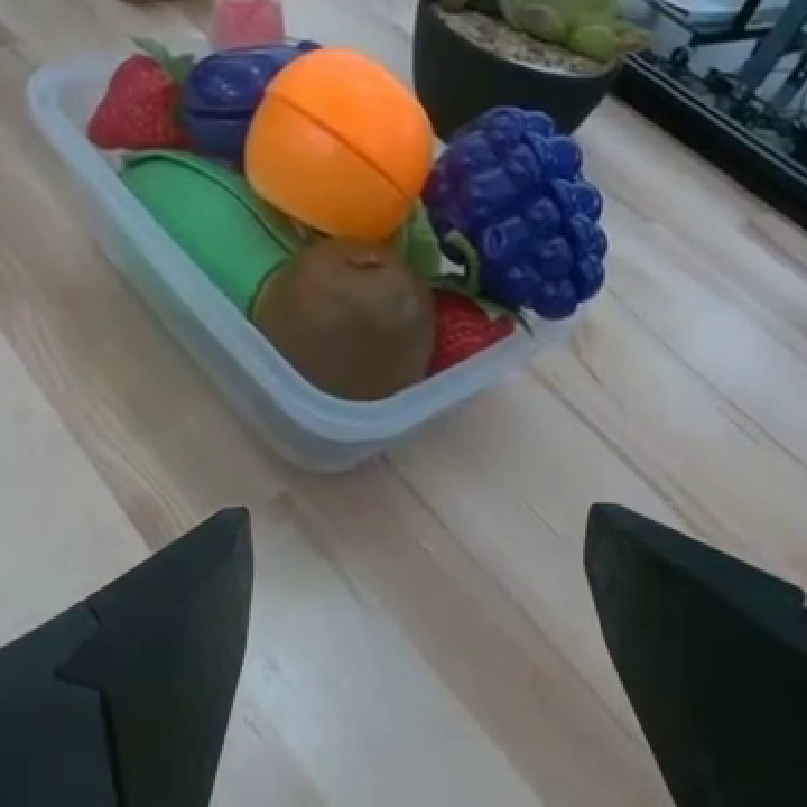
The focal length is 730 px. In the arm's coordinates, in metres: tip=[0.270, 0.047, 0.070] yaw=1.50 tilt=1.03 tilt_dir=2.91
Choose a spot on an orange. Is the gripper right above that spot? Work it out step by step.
Orange: at (341, 135)
Going straight down, the gripper lands at: (297, 705)
Gap right in the picture ≈ -0.011 m (as if seen from straight overhead; perspective puts the point's pixel right of the landing spot)
Gap up in the picture ≈ 0.119 m
Picture right, in the arm's axes = (cos(yaw), sin(yaw)) = (cos(1.50), sin(1.50)) = (0.071, 0.997)
Picture up, in the arm's axes = (-sin(yaw), cos(yaw)) = (-0.997, 0.071)
Move = gap right × picture right + gap up × picture up = -0.011 × (0.071, 0.997) + 0.119 × (-0.997, 0.071) = (-0.119, -0.003) m
Target = tip + move = (0.270, 0.047) + (-0.119, -0.003) = (0.151, 0.044) m
Length of the move = √((-0.119)² + (-0.003)²) = 0.119 m
Lined up (within 0.02 m)? 0.119 ≥ 0.02, so no
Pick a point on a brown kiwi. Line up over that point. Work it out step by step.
Brown kiwi: at (341, 310)
Going straight down, the gripper lands at: (297, 705)
Gap right in the picture ≈ -0.005 m (as if seen from straight overhead; perspective puts the point's pixel right of the landing spot)
Gap up in the picture ≈ 0.080 m
Picture right, in the arm's axes = (cos(yaw), sin(yaw)) = (cos(1.50), sin(1.50)) = (0.071, 0.997)
Picture up, in the arm's axes = (-sin(yaw), cos(yaw)) = (-0.997, 0.071)
Move = gap right × picture right + gap up × picture up = -0.005 × (0.071, 0.997) + 0.080 × (-0.997, 0.071) = (-0.080, 0.001) m
Target = tip + move = (0.270, 0.047) + (-0.080, 0.001) = (0.190, 0.048) m
Length of the move = √((-0.080)² + 0.001²) = 0.080 m
Lined up before the move (within 0.02 m)? 0.080 ≥ 0.02, so no
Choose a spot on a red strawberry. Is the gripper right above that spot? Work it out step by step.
Red strawberry: at (467, 328)
Going straight down, the gripper lands at: (297, 705)
Gap right in the picture ≈ 0.034 m
Gap up in the picture ≈ 0.094 m
Picture right, in the arm's axes = (cos(yaw), sin(yaw)) = (cos(1.50), sin(1.50)) = (0.071, 0.997)
Picture up, in the arm's axes = (-sin(yaw), cos(yaw)) = (-0.997, 0.071)
Move = gap right × picture right + gap up × picture up = 0.034 × (0.071, 0.997) + 0.094 × (-0.997, 0.071) = (-0.091, 0.041) m
Target = tip + move = (0.270, 0.047) + (-0.091, 0.041) = (0.179, 0.088) m
Length of the move = √((-0.091)² + 0.041²) = 0.100 m
Lined up (within 0.02 m)? 0.100 ≥ 0.02, so no
